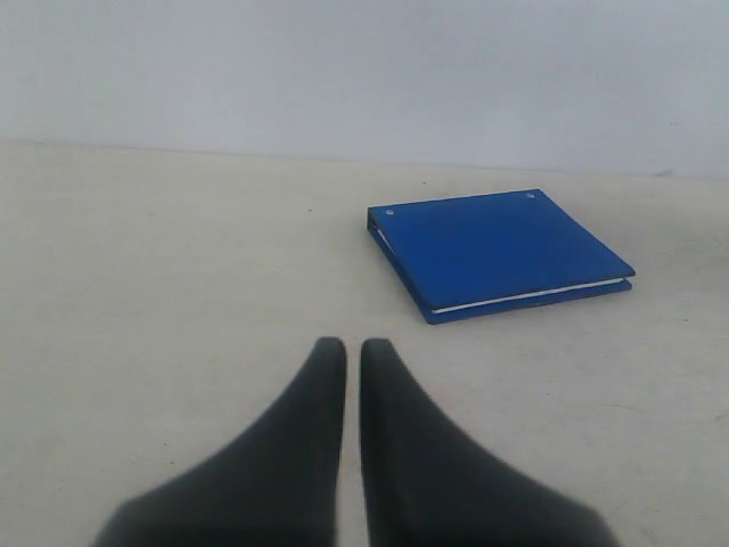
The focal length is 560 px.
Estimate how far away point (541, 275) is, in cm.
45.7
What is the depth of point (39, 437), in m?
0.329
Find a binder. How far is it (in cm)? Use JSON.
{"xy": [497, 252], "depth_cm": 48.4}
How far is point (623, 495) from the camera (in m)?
0.310
